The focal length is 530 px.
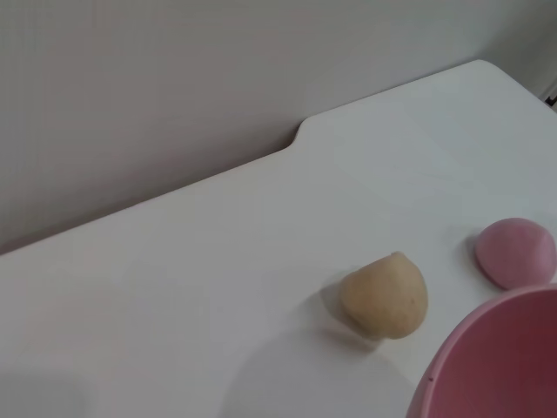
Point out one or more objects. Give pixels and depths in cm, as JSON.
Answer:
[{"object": "small pink ball", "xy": [515, 252], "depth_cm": 42.5}, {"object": "beige ball", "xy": [385, 297], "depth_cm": 33.3}]

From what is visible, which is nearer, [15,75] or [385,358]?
[15,75]

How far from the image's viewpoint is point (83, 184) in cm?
35.6

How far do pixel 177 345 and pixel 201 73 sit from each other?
0.177 m

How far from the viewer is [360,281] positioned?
344 millimetres

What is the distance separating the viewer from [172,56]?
0.326 m

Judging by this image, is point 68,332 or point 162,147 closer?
point 68,332

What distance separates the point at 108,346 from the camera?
302 mm

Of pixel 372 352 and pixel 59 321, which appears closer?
pixel 59 321

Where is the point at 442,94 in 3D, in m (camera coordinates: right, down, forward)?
(0.202, -0.139, 0.635)

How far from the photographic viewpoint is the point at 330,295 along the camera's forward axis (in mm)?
378

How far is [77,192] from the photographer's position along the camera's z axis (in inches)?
14.07

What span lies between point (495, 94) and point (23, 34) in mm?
595

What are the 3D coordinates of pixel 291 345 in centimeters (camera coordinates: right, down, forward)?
(1.2, 8.6, 34.2)

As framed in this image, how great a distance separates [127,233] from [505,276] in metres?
0.296

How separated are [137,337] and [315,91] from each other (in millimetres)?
278

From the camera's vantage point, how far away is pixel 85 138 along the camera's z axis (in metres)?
0.326

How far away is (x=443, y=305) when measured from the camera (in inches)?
16.11
